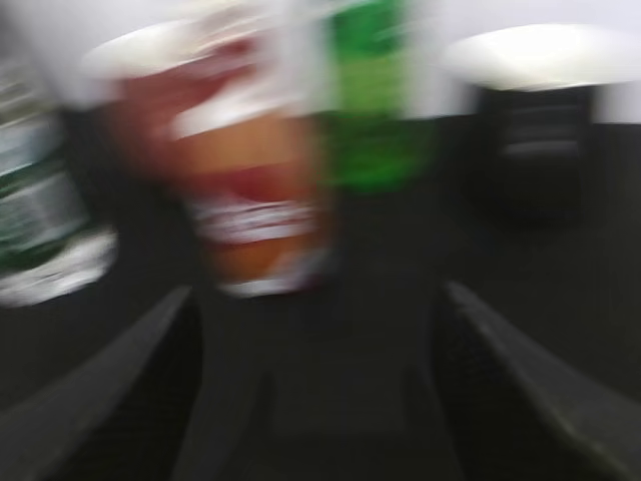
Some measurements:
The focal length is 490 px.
Query: Say which is more distant from the camera: pixel column 438, row 93 or pixel column 61, row 86.
Result: Pixel column 61, row 86
Query: Pick the nearer of pixel column 341, row 343 and pixel column 608, row 26.
Result: Pixel column 341, row 343
Query: Can you tell how far pixel column 350, row 302 is from the camera?
Result: About 30.1 centimetres
Query: Along the viewing direction, how far away is pixel column 410, row 289?
Result: About 30.3 centimetres
Query: Depth to pixel column 233, row 415, please.
Result: About 25.5 centimetres
